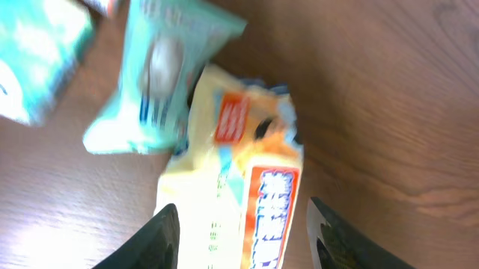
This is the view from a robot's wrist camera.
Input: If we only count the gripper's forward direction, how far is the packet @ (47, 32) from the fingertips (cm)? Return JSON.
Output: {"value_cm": 7.6}
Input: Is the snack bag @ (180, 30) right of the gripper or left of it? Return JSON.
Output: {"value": "left"}
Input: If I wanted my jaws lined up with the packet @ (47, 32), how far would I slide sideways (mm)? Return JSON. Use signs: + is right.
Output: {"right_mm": -108}
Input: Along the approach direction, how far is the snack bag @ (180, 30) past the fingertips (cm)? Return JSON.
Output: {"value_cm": 10.0}
